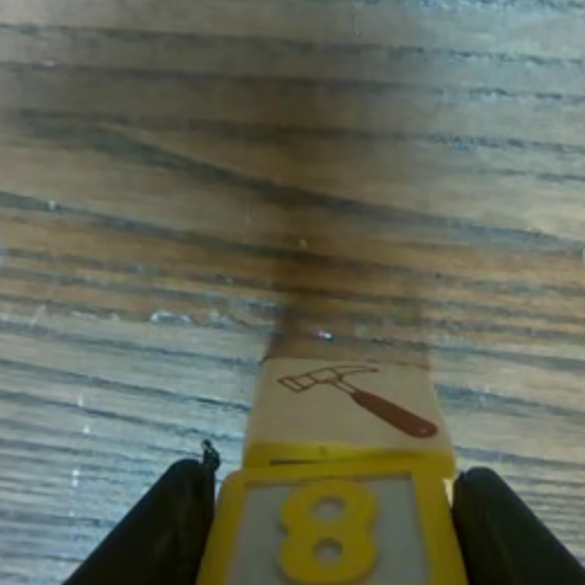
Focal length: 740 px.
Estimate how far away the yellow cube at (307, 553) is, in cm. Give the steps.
Actual size ≈ 2.7 cm
Endpoints: (206, 553), (458, 553)
Apparent size = 458 − 206 = 252 px
Distance = focal length × actual size ÷ apparent size = 740 × 2.7 ÷ 252 = 7.9 cm
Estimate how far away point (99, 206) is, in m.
0.13
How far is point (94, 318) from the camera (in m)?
0.13
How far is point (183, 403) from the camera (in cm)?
13.4
